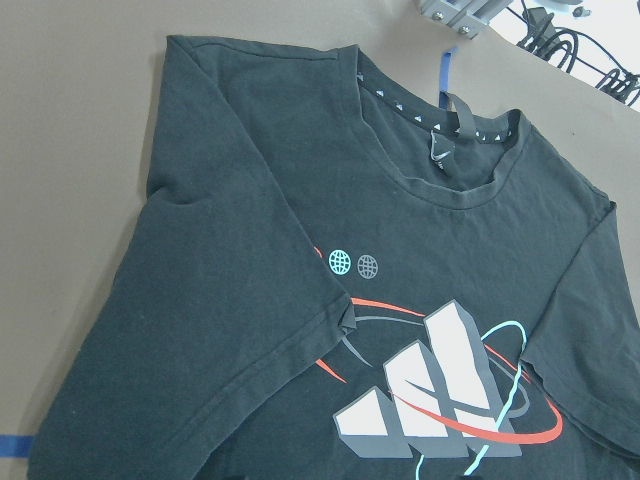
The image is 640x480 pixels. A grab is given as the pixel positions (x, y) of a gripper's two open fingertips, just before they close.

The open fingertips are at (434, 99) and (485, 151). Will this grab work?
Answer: Yes

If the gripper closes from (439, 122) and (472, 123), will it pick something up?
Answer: Yes

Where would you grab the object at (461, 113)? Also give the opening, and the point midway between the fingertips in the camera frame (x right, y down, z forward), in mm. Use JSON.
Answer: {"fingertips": [[436, 126], [476, 117]], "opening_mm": 53, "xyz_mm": [122, -108, 415]}

